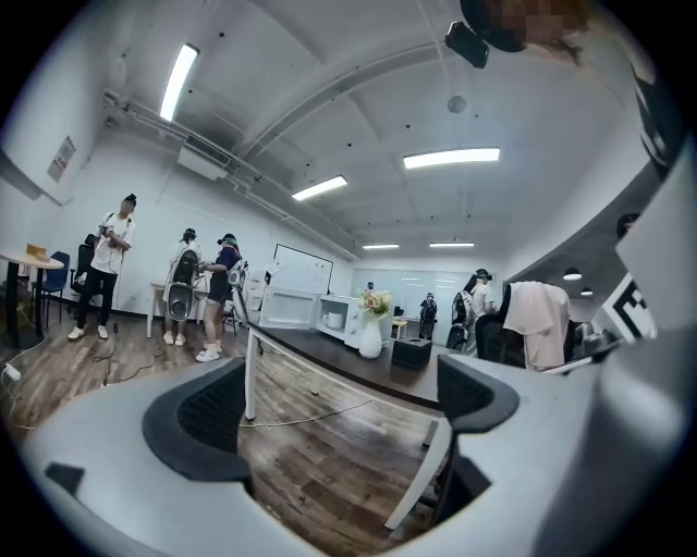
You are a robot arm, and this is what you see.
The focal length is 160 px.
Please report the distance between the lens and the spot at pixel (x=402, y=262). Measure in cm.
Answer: Around 551.9 centimeters.
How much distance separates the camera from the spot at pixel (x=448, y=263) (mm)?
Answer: Around 4686 millimeters.
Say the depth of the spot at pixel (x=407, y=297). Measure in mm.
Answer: Around 5105 millimeters.
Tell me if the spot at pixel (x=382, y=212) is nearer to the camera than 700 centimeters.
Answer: Yes.
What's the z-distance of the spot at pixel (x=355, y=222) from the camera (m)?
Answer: Around 5.457 meters.
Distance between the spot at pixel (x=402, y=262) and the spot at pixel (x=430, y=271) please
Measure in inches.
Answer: Around 39.9 inches.
